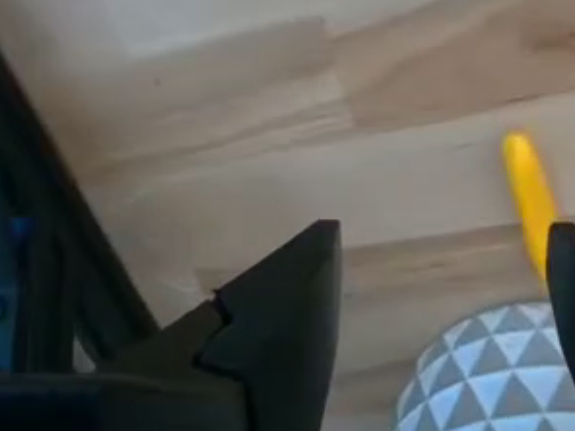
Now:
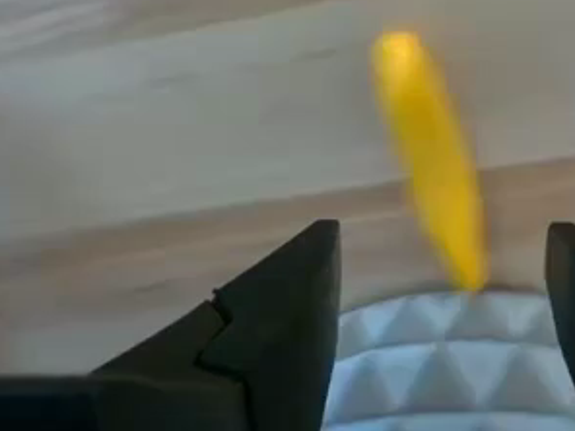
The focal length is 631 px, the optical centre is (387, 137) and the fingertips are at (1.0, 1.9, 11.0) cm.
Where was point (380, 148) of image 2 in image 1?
[504, 202]
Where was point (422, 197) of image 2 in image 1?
[528, 234]
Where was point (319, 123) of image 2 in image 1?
[465, 186]
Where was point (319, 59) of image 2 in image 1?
[463, 148]
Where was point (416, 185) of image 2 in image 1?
[525, 226]
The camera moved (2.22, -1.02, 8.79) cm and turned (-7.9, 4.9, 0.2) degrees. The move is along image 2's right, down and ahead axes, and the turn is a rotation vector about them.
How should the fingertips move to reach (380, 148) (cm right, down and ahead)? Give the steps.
Match in image 1: (504, 202)
Lens distortion: small
Without the rotation = (504, 202) rotated by (7.9, -4.9, -0.2) degrees = (449, 114)
Shift in x = 449 - 380 = 69 px
Pixels from centre = 449 - 387 = 62 px
Depth = (focal length * move right - pixels from centre * move ahead) / shift = (631 * 2.22 - 62 * 8.79) / 69 = (1400.82 - 544.98) / 69 = 855.84 / 69 = 12.4 cm
Right of the camera = (x - centre x) * depth / focal length = (380 - 387) * 12.4 / 631 = -0.1 cm
Down from the camera = (y - centre y) * depth / focal length = (148 - 137) * 12.4 / 631 = 0.2 cm
From the fingertips = (right, down, depth) - fingertips = (-0.1, 0.2, 12.4) - (1.0, 1.9, 11.0) = (-1.1, -1.7, 1.4) cm
Is that point where the fingertips would close? no
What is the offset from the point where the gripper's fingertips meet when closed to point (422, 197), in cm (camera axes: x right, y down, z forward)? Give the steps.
Match in image 1: (528, 234)
Lens distortion: small
Without the rotation = (528, 234) rotated by (7.9, -4.9, -0.2) degrees = (471, 145)
Shift in y = 145 - 197 = -52 px
Pixels from centre = 145 - 137 = 8 px
Depth = (focal length * move down - pixels from centre * move ahead) / shift = (631 * (-1.02) - 8 * 8.79) / (-52) = (-643.62 - 70.32) / (-52) = -713.94 / (-52) = 13.7 cm
Right of the camera = (x - centre x) * depth / focal length = (422 - 387) * 13.7 / 631 = 0.8 cm
Down from the camera = (y - centre y) * depth / focal length = (197 - 137) * 13.7 / 631 = 1.3 cm
From the fingertips = (right, down, depth) - fingertips = (0.8, 1.3, 13.7) - (1.0, 1.9, 11.0) = (-0.2, -0.6, 2.7) cm
Is that point where the fingertips would close? no
